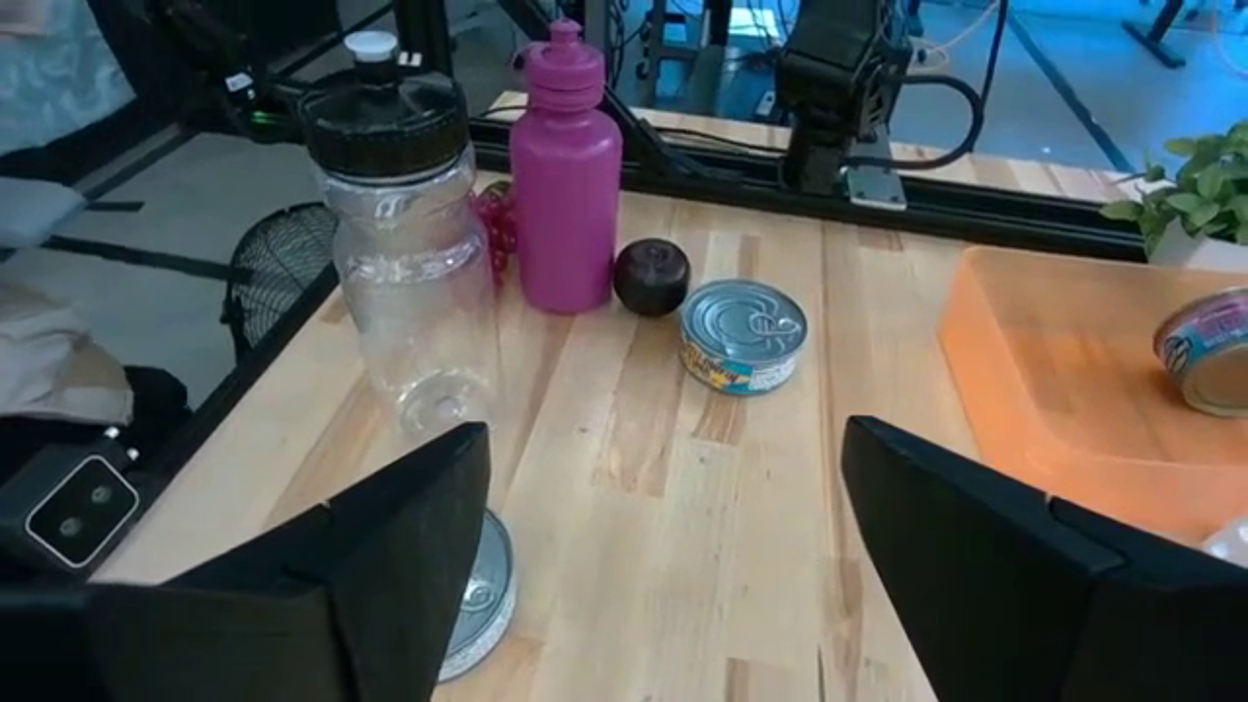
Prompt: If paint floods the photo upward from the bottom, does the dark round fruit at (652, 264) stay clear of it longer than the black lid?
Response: No

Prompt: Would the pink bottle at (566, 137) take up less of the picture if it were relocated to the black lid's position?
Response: No

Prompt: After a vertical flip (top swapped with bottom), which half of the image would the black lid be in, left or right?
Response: Left

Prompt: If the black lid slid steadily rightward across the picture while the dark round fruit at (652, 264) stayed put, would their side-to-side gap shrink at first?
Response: Yes

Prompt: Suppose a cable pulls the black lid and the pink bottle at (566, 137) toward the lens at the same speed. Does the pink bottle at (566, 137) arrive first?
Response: No

